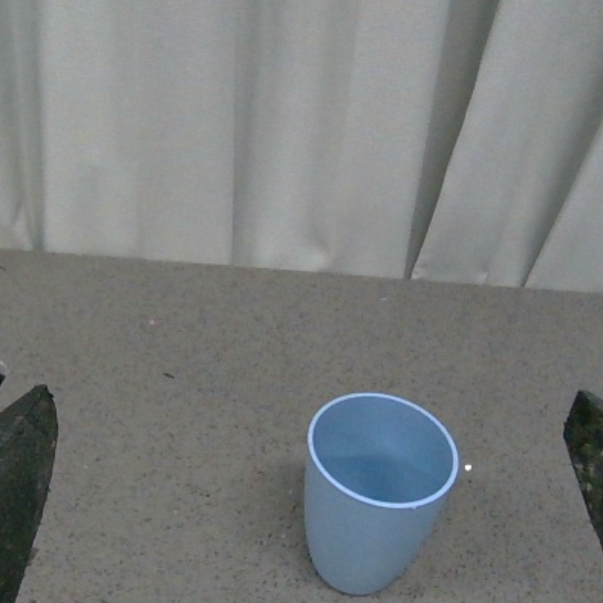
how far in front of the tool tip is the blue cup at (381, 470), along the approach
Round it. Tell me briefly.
20cm from the fingertips.
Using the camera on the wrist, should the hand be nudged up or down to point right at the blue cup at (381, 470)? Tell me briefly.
Down from the camera's view.
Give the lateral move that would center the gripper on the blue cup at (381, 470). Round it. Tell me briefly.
Probably 7cm to the right.
